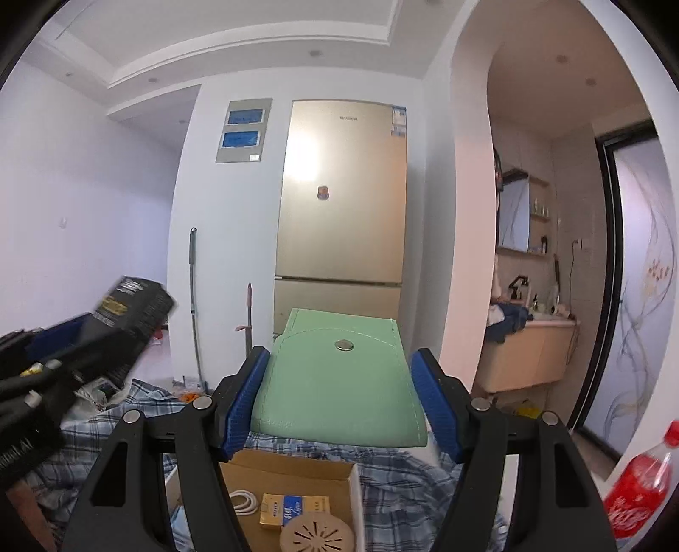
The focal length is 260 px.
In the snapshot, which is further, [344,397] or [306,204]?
[306,204]

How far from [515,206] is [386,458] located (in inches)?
77.87

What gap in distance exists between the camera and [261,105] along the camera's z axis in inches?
56.78

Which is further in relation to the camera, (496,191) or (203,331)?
(203,331)

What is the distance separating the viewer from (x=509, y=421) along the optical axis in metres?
0.07

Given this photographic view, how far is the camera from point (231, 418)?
0.07 metres

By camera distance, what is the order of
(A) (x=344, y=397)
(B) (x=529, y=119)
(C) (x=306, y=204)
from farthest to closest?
(B) (x=529, y=119) > (C) (x=306, y=204) > (A) (x=344, y=397)

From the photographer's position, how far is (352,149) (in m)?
1.00

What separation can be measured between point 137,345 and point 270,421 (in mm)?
84

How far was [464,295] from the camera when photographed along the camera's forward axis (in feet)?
3.73

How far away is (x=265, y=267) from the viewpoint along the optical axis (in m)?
1.55

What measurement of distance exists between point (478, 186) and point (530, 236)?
33.94 inches

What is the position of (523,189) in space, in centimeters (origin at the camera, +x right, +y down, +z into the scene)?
(139.9, -71.0, 151.3)

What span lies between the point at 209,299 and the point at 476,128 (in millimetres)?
1893

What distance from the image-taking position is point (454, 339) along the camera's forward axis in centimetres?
115.9

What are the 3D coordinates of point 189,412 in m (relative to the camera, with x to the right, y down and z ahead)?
(-0.048, 0.042, 0.067)

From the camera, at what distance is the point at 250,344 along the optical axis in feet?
4.16

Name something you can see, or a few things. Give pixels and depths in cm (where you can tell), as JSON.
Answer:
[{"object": "red drink bottle", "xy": [641, 484]}, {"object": "flat green snap pouch", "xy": [340, 382], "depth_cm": 10.9}, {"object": "open cardboard box", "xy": [297, 476], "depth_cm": 30.9}, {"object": "blue checked cloth", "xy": [395, 480], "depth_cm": 30.1}]
